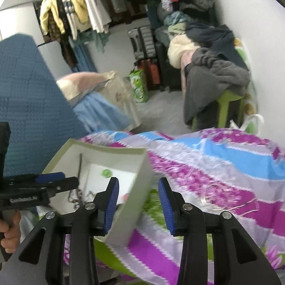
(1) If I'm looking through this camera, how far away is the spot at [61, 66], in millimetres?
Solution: 1733 mm
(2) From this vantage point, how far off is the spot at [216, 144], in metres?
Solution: 0.331 m
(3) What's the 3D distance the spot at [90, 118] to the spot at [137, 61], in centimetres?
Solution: 122.5 cm
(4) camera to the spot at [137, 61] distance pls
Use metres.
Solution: 1.371 m
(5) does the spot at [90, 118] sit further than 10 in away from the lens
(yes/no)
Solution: yes
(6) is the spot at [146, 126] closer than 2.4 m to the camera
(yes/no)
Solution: yes
